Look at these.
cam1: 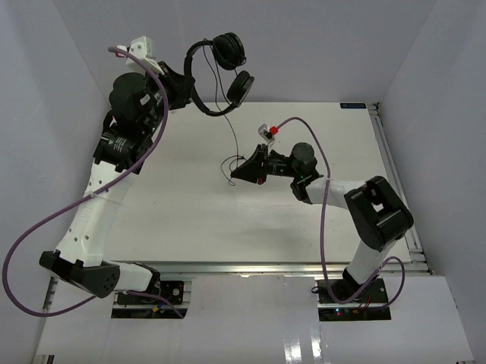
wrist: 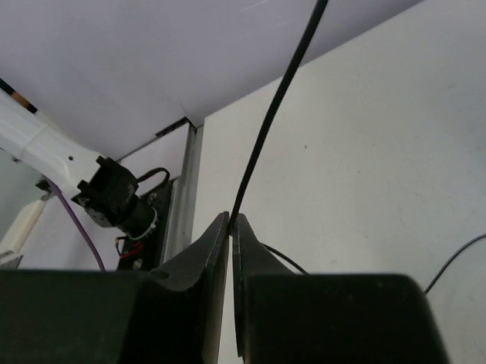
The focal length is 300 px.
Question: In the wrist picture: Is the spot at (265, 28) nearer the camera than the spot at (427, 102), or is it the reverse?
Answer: the spot at (427, 102)

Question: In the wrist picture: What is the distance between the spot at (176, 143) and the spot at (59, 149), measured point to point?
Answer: 12.5 in

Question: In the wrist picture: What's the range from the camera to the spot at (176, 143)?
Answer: 27.8 in

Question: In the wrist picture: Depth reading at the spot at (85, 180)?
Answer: 16.6 in

